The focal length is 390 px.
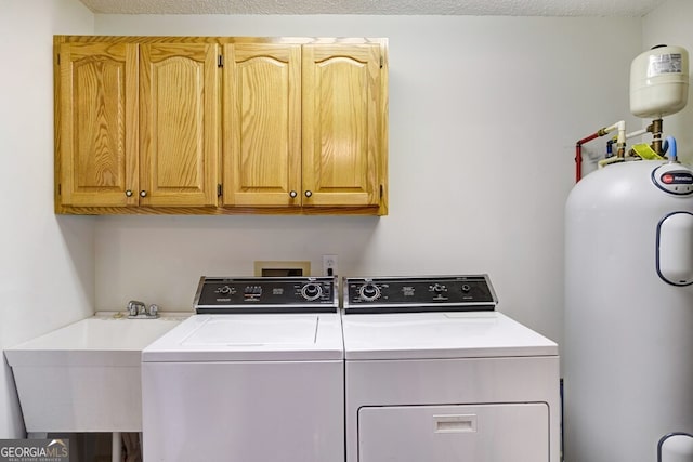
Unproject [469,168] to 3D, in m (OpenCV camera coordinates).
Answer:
(0.66, -0.34, 2.11)

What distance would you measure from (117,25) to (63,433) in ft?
6.59

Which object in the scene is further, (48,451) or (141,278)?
(141,278)

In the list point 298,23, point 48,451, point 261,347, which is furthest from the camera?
point 298,23

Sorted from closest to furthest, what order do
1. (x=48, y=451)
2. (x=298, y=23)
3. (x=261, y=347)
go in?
1. (x=261, y=347)
2. (x=48, y=451)
3. (x=298, y=23)

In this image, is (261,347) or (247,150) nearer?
(261,347)

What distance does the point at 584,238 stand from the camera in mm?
1699

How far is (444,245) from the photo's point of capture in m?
2.11

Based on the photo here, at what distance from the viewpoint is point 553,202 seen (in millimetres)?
2123

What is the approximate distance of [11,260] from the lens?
4.98 ft

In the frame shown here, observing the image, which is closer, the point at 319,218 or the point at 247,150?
the point at 247,150

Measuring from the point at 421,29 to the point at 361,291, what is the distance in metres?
1.42

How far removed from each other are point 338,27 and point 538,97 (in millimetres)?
1136

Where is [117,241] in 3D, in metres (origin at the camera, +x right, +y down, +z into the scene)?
(-1.22, 0.06, 2.08)

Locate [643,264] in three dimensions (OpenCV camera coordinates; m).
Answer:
(1.15, 0.13, 1.51)

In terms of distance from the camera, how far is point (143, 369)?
1.25m

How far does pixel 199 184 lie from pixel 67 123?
0.64m

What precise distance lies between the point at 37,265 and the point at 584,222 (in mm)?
2342

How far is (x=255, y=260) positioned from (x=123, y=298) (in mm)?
724

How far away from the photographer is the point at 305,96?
1.76m

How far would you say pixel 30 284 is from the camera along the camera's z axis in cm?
162

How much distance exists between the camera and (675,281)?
1.48 metres

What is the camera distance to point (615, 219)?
5.14ft
